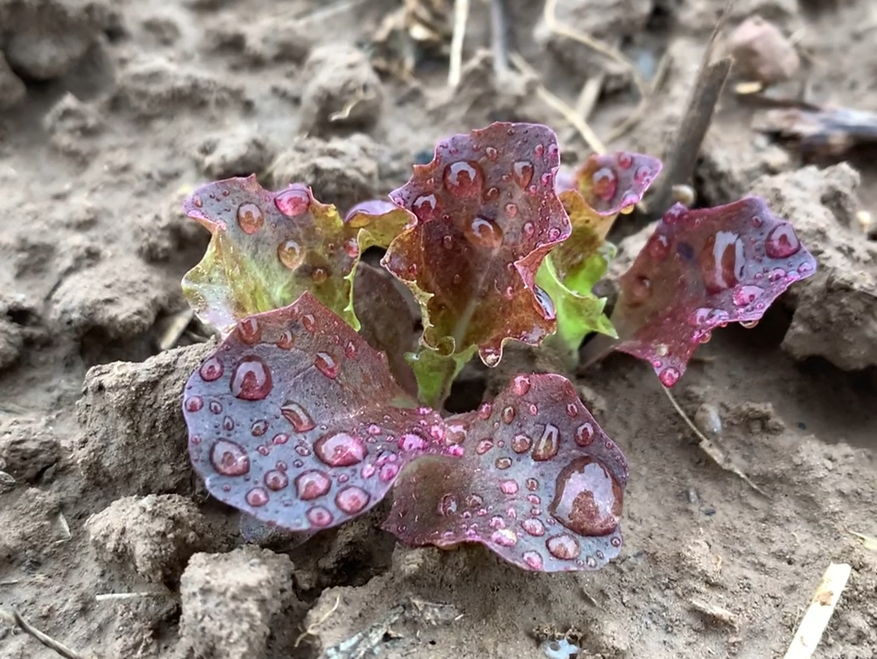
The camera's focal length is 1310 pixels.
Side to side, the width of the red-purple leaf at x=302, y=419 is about twenty-one millimetres.
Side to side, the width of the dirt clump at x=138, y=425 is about fifteen millimetres.
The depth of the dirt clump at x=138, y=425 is one hundred thirty-five millimetres.
